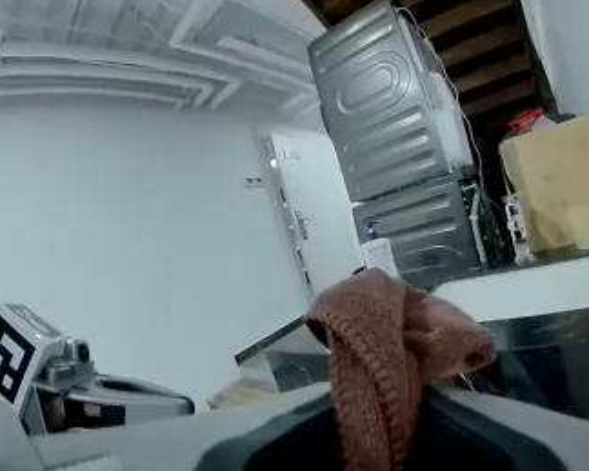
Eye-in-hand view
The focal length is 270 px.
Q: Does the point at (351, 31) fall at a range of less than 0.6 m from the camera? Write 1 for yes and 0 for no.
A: 0
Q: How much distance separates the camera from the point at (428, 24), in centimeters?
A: 155.0 cm.
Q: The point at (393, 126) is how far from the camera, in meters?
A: Around 1.038 m.
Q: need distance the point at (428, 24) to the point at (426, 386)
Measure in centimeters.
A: Roughly 232.4 cm.
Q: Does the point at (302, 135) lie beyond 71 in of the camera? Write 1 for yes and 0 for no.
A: 1
